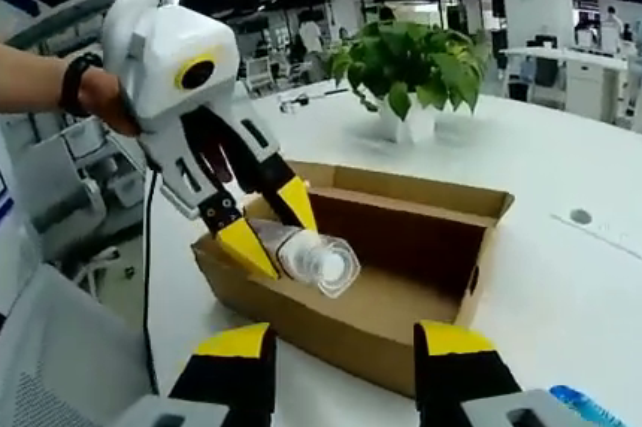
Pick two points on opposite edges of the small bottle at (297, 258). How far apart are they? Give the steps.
Real size ≈ 3.0 cm
Edges: (289, 277), (311, 231)
Size in pixels = √((311 − 289)² + (277 − 231)²) = 51 px
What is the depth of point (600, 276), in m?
0.285
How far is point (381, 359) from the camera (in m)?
0.220
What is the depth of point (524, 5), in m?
3.954
